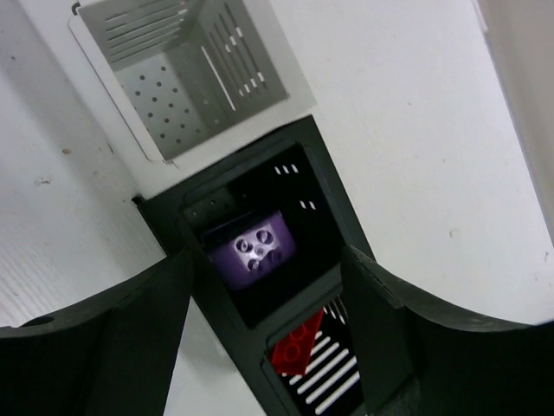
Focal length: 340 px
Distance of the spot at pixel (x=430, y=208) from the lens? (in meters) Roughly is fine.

Approx. 0.42 meters.

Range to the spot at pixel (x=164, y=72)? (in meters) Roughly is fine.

Approx. 0.26 meters.

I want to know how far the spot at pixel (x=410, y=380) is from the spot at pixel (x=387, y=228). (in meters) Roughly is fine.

Approx. 0.33 meters.

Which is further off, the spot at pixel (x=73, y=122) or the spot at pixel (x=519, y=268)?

The spot at pixel (x=519, y=268).

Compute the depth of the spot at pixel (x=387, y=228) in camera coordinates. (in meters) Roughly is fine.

Approx. 0.39 meters.

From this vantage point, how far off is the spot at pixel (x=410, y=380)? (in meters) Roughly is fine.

Approx. 0.07 meters.

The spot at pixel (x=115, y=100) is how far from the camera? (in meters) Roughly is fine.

Approx. 0.15 meters.

